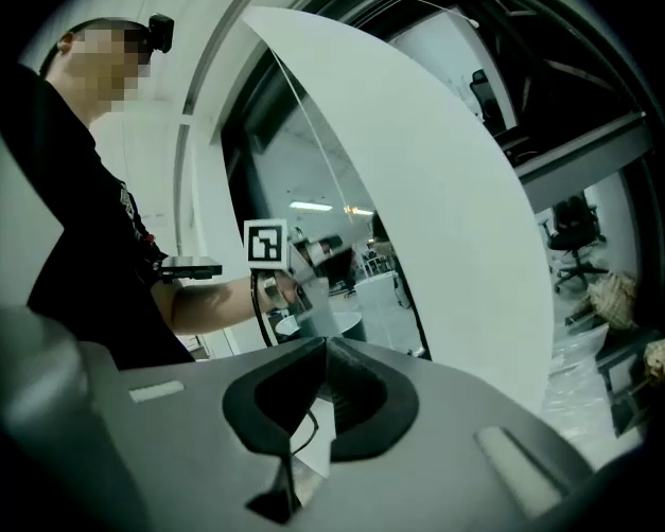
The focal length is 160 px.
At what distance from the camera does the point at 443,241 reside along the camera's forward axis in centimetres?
8.6

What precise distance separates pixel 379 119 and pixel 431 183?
2.44 inches

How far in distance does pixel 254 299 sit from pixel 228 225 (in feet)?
2.224

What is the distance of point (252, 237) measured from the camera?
21.2cm

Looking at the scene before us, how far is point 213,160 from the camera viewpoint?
2.371 feet

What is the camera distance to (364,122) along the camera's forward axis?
3.72 inches

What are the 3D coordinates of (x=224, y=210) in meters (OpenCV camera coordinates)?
(-0.573, -0.293, 0.717)

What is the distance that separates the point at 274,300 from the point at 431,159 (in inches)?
10.16

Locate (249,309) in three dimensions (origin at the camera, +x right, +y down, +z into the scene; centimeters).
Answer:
(-14.4, 7.8, 25.6)

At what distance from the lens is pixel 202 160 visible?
665 millimetres

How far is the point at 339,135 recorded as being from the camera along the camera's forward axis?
111 millimetres

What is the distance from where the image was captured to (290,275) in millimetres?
218

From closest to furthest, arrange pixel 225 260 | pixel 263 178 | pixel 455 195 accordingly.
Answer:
pixel 455 195, pixel 225 260, pixel 263 178

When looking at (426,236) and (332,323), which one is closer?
(426,236)

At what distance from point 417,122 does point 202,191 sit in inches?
38.66

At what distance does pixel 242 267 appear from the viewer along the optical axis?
0.715 metres

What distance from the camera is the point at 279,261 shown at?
0.680 feet

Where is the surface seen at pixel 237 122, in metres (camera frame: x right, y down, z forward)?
(-0.733, -1.108, 0.845)

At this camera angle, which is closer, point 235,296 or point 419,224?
point 419,224

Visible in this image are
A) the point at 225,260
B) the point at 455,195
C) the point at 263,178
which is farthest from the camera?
the point at 263,178

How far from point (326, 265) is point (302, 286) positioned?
47mm

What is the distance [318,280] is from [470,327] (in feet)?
0.626

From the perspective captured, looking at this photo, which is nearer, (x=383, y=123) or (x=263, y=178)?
(x=383, y=123)
